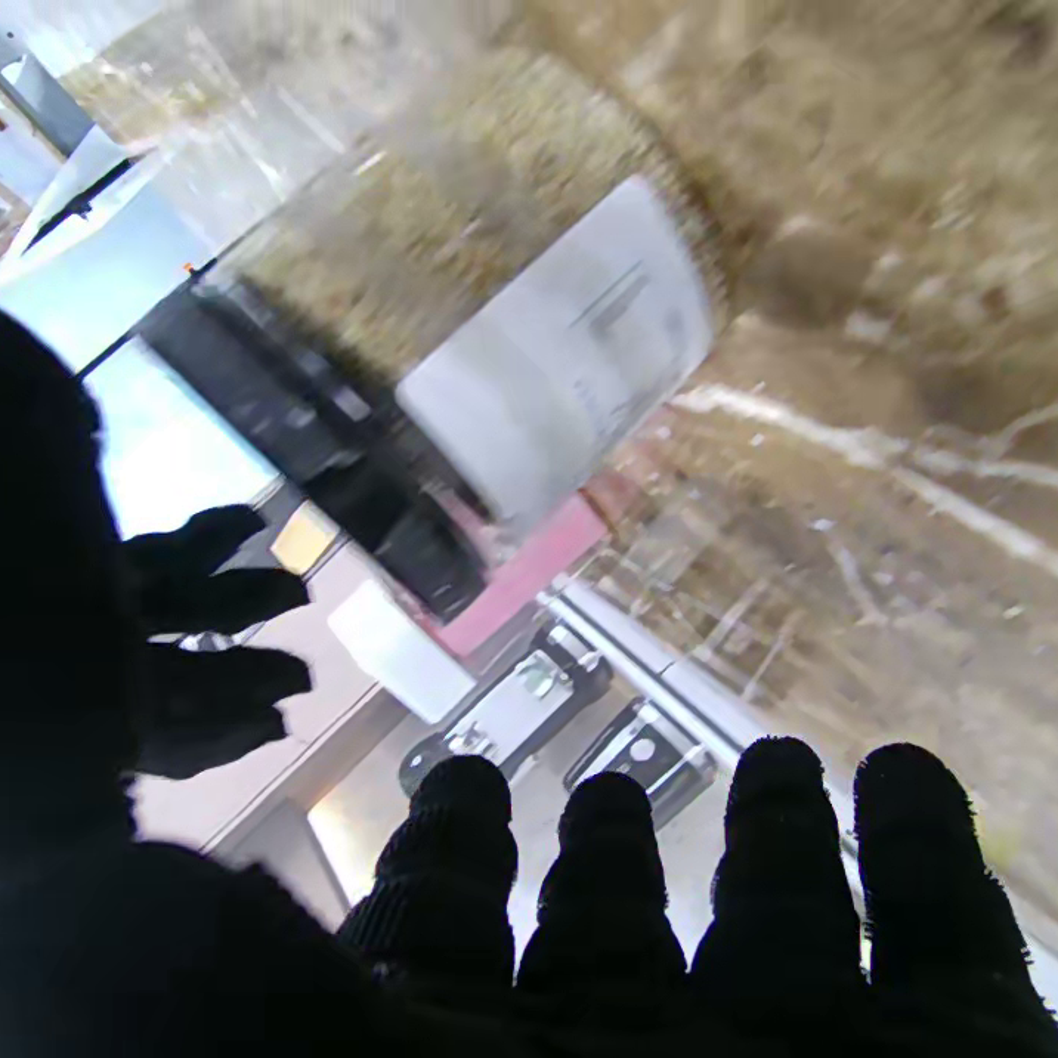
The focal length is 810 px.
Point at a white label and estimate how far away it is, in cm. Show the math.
Pixel: (571, 356)
Edge pixels: (453, 465), (689, 256)
Size in the image = √((689 − 453)² + (465 − 256)²) = 315 px
Real size ≈ 5.7 cm
Depth = focal length × real size / size in the image = 810 × 5.7 / 315 = 14.7 cm
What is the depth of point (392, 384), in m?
0.135
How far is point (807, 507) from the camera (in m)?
0.219
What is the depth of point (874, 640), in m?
0.260
